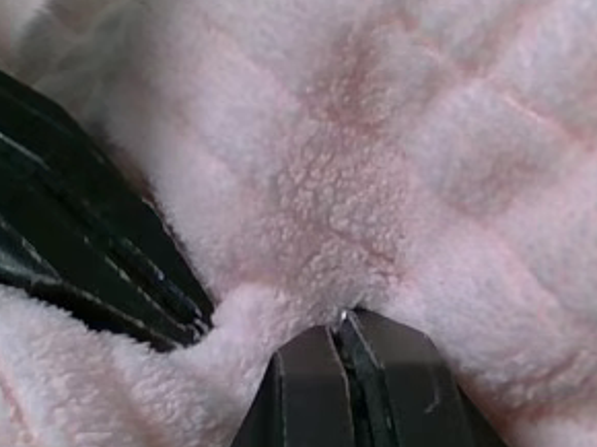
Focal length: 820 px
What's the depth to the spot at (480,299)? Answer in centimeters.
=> 8.6 cm
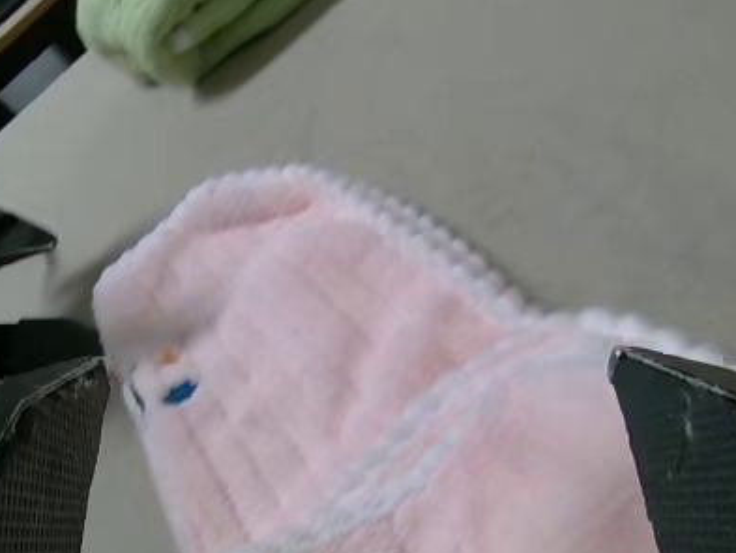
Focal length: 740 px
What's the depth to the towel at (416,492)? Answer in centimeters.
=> 18.0 cm
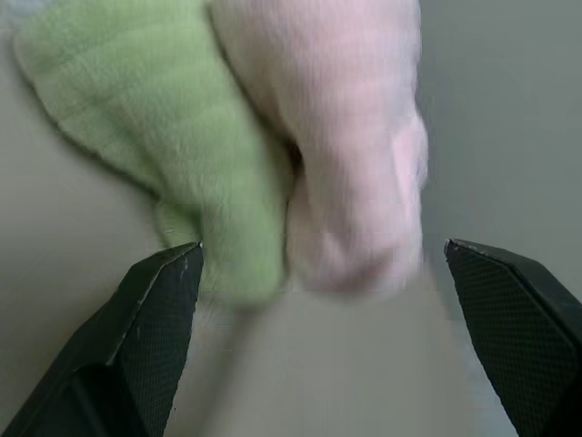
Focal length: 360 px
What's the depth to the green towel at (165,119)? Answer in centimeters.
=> 9.8 cm
